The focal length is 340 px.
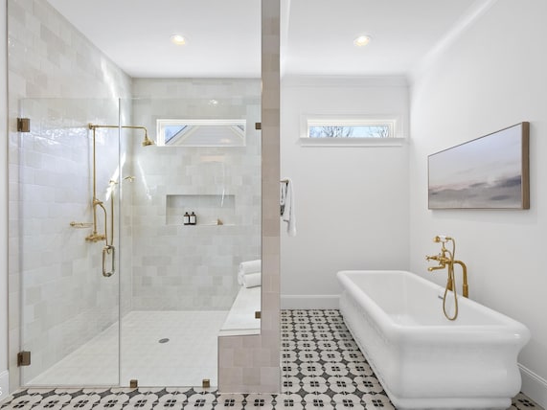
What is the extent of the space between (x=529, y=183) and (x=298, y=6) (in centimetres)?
199

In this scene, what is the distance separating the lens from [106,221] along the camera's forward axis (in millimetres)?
2283

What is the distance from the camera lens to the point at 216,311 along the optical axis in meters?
2.28

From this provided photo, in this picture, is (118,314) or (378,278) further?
(378,278)

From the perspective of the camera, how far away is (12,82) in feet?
7.18

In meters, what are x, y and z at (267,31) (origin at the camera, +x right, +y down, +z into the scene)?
(-0.04, -1.10, 2.17)

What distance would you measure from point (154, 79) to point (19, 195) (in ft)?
7.15

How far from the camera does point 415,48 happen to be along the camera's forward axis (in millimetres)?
3217

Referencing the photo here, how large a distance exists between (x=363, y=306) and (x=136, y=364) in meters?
1.58

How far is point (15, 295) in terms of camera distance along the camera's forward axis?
2.20 meters

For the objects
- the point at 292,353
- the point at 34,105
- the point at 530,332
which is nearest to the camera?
the point at 530,332

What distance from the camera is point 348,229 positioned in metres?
3.90

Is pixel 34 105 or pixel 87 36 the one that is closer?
pixel 34 105

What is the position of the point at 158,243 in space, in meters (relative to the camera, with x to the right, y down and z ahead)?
(-0.76, 0.26, 2.28)

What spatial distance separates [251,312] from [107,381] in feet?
3.43

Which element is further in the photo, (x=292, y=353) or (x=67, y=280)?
(x=292, y=353)

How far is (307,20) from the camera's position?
2.75 metres

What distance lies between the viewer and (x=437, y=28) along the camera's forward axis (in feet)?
9.36

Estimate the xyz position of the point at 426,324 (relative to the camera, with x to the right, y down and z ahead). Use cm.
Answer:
(126, 98, 282)

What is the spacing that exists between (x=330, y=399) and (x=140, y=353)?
1.26m

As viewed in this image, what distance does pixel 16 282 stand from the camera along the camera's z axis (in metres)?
2.21

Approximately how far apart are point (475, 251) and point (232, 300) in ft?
6.22

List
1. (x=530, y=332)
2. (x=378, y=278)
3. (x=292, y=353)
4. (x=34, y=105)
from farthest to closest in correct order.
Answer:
(x=378, y=278) → (x=292, y=353) → (x=34, y=105) → (x=530, y=332)
